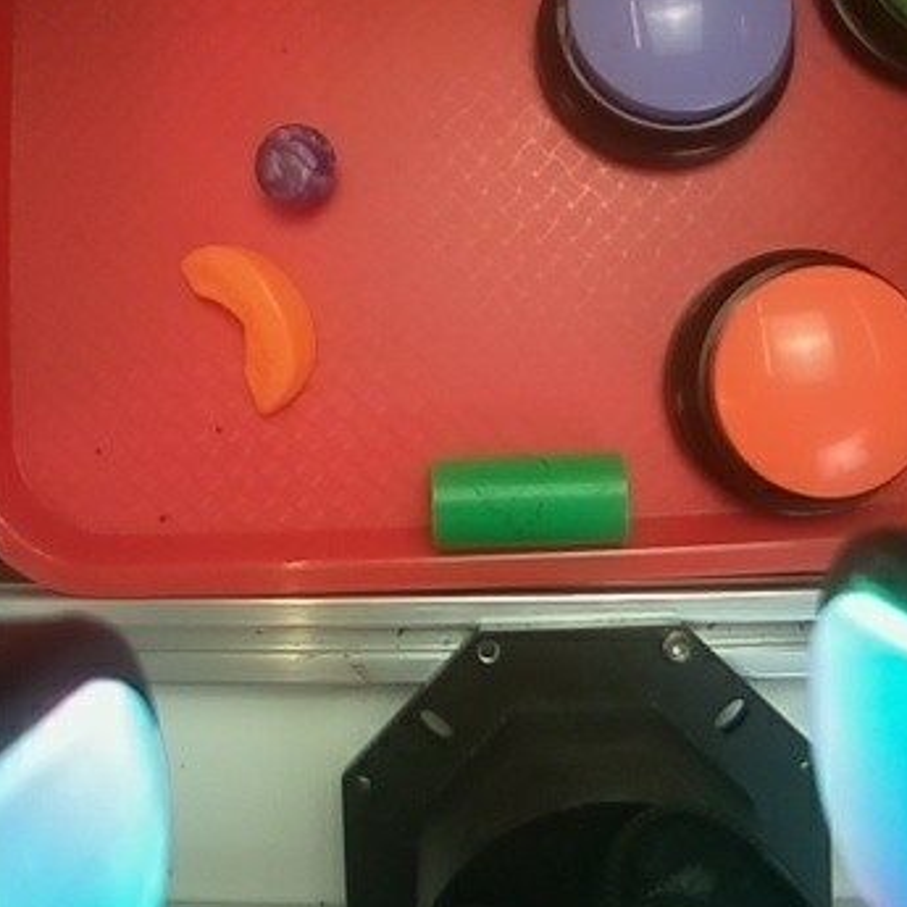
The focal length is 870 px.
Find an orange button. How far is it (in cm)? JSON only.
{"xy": [826, 379], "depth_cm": 25.2}
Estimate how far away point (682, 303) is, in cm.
28.6
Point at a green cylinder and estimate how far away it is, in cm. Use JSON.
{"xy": [529, 503], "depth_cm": 25.9}
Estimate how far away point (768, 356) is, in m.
0.254
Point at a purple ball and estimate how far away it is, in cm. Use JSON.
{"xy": [301, 164], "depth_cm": 27.6}
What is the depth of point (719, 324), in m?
0.260
